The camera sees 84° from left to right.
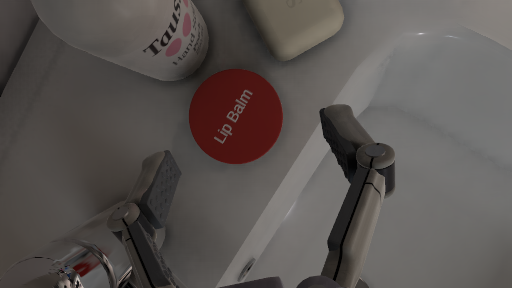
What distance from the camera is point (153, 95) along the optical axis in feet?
0.692

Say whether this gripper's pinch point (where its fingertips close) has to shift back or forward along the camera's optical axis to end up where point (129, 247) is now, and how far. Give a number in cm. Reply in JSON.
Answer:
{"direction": "back", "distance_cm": 4.0}

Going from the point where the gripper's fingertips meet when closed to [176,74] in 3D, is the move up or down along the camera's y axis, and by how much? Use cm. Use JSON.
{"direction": "up", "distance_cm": 5.0}

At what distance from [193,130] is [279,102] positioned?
0.175 feet

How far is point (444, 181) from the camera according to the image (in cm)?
28.9

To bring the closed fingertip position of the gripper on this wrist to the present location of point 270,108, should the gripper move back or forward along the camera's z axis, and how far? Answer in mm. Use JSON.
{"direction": "forward", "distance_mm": 34}

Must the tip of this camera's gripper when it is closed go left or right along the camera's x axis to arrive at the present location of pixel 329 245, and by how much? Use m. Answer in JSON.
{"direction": "right", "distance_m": 0.023}

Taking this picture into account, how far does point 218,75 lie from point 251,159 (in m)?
0.053

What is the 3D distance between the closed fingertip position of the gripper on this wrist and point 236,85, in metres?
0.052

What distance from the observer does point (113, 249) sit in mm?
151

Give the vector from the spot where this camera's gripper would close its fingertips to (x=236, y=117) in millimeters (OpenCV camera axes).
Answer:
(-7, -19, 36)

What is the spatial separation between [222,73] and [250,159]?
5.3 cm

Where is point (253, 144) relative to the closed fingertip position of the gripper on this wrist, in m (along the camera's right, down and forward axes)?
(0.003, -0.003, 0.036)

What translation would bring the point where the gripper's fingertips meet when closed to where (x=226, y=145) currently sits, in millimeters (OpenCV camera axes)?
(-13, -3, 37)

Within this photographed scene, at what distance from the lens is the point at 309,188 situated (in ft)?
0.955

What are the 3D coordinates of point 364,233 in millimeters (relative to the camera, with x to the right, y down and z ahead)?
(29, 24, 75)

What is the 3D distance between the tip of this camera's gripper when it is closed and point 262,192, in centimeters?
8.4

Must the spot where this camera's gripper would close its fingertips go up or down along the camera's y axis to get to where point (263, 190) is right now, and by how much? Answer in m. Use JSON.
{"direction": "down", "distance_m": 0.030}

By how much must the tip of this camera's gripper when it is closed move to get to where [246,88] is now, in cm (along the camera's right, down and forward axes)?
(-0.1, -3.6, 3.4)

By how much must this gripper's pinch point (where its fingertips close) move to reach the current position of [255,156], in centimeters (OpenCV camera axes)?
(0.4, 0.4, 3.6)
